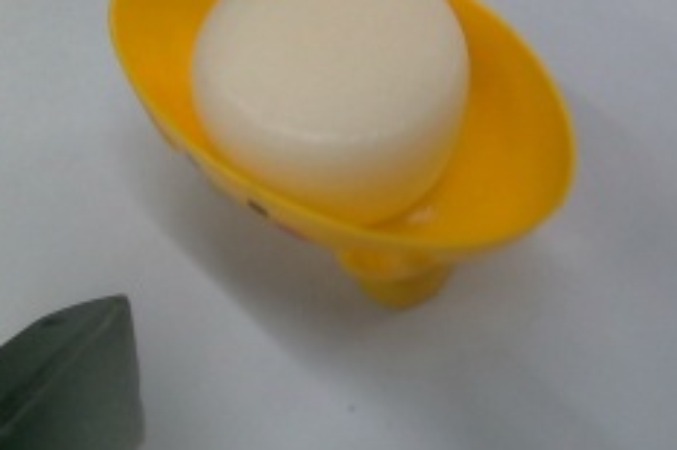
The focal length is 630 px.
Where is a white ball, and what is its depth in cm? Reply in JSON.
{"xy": [332, 65], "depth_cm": 14.9}
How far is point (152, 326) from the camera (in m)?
0.184
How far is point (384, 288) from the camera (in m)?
0.178
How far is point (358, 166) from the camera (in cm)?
14.4
